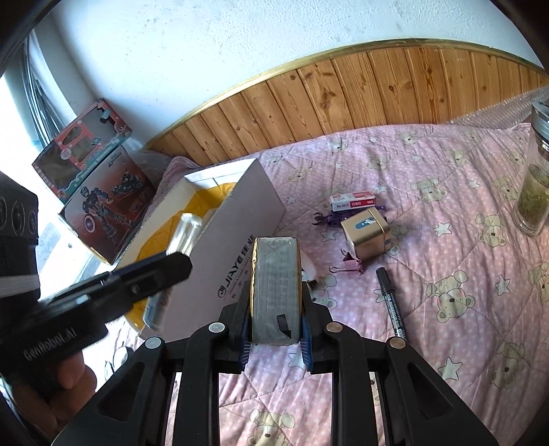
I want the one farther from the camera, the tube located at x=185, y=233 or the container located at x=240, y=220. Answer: The container sits farther back.
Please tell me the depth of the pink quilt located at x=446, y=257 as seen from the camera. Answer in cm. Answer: The camera is 20.0 cm from the pink quilt located at x=446, y=257.
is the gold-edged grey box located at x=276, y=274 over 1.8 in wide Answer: No
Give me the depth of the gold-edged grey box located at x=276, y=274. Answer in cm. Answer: The depth is 9.8 cm.
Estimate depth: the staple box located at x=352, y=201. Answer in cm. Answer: The camera is 30.0 cm from the staple box located at x=352, y=201.
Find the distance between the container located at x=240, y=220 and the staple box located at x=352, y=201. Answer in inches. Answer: The distance is about 6.6 in.
